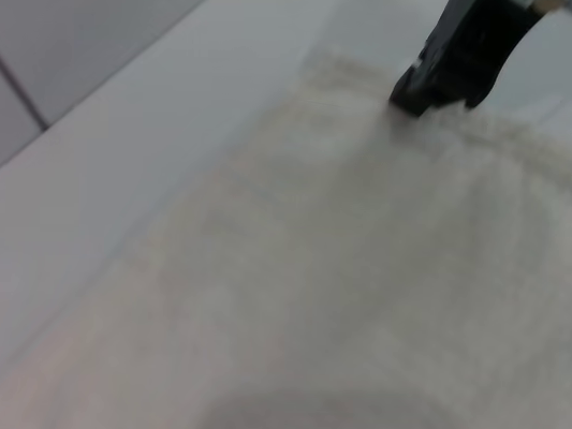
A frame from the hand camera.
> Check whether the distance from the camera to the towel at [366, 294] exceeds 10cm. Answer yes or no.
Yes.
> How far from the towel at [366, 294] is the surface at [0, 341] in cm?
18.9
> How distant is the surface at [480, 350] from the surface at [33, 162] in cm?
28.2
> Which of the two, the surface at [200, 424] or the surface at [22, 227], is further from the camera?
surface at [22, 227]
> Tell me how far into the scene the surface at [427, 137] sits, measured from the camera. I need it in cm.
35.8
